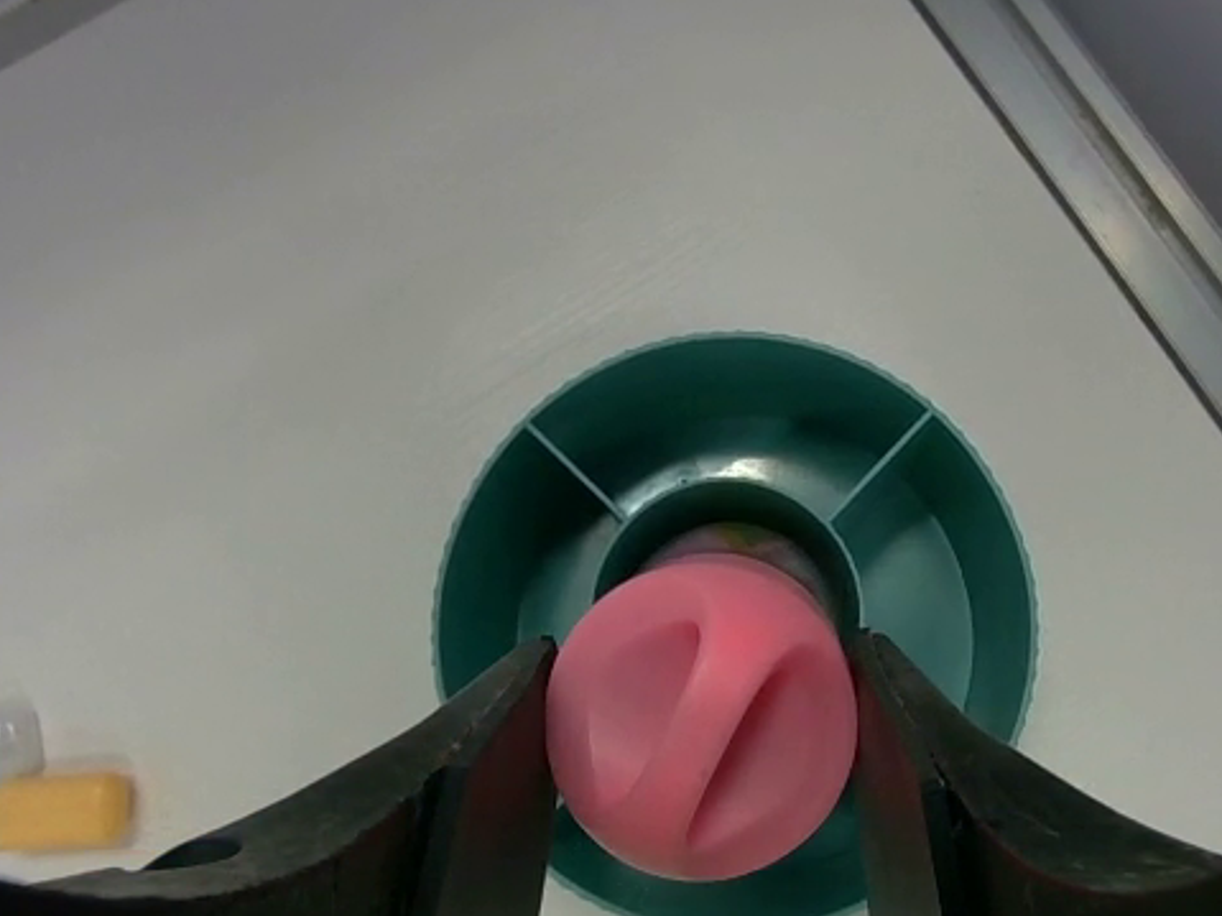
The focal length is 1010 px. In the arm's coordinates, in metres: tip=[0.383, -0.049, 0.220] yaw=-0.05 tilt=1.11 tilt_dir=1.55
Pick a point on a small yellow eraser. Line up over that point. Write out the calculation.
Small yellow eraser: at (62, 810)
Where the gripper would land: (707, 661)
Offset right in the picture ~ -0.226 m
Offset up in the picture ~ -0.026 m
Picture right, in the arm's axes = (cos(yaw), sin(yaw)) = (cos(-0.05), sin(-0.05)) = (0.999, -0.050)
Picture up, in the arm's axes = (-sin(yaw), cos(yaw)) = (0.050, 0.999)
Move = offset right * picture right + offset up * picture up = -0.226 * (0.999, -0.050) + (-0.026) * (0.050, 0.999) = (-0.227, -0.015) m
New position = tip + move = (0.383, -0.049) + (-0.227, -0.015) = (0.156, -0.064) m
Distance to move = sqrt((-0.227)**2 + (-0.015)**2) = 0.227 m
Lined up to begin with (within 0.02 m)? 0.227 >= 0.02, so no
